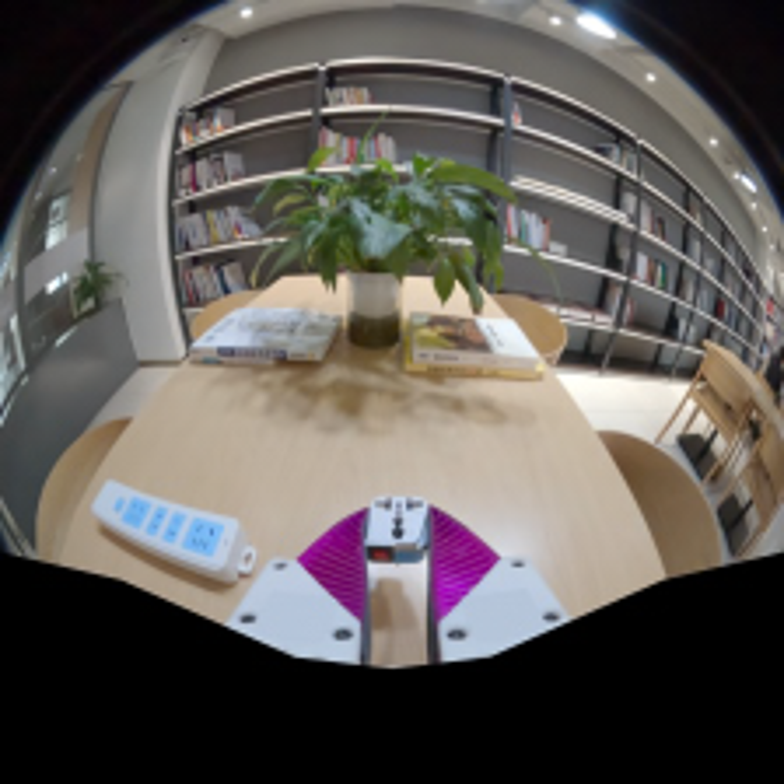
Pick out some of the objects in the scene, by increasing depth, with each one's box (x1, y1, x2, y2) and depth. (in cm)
1. white power strip: [91, 480, 256, 584]; 18.3 cm
2. wooden table: [63, 276, 665, 665]; 32.2 cm
3. book: [402, 326, 546, 382]; 45.7 cm
4. book: [410, 312, 542, 371]; 48.3 cm
5. glass vase: [346, 273, 402, 350]; 48.7 cm
6. book: [189, 308, 343, 360]; 49.3 cm
7. wooden chair: [494, 294, 567, 368]; 81.5 cm
8. wooden chair: [189, 290, 259, 340]; 88.3 cm

